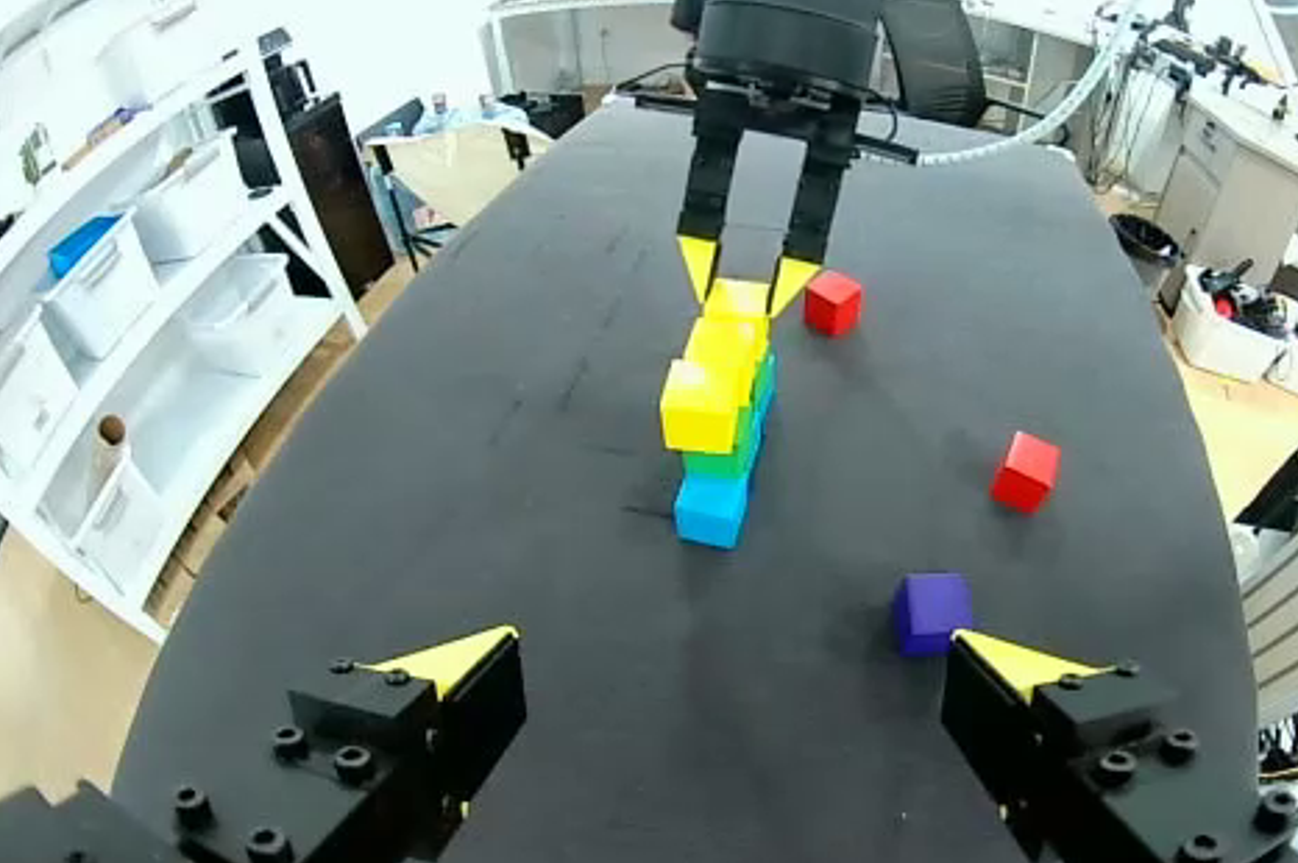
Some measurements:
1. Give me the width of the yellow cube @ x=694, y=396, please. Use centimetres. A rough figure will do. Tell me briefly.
I'd estimate 3 cm.
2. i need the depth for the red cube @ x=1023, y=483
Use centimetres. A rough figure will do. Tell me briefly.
30 cm from the camera.
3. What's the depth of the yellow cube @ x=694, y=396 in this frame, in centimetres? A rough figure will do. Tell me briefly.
Around 25 cm.
